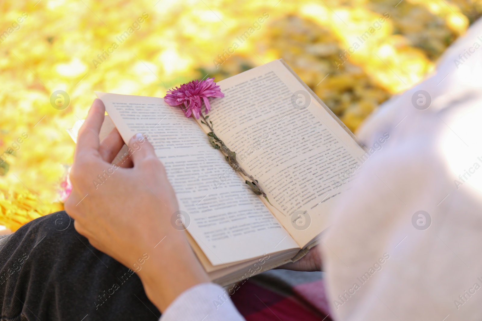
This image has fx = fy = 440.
the flower stem at (233, 159) len (cm)	10.4
real length of the chrysanthemum bloom at (194, 96) (cm)	5.4
object width the open book at (265, 154) (cm)	23.3
longest side of the book page at (195, 185) (cm)	19.3
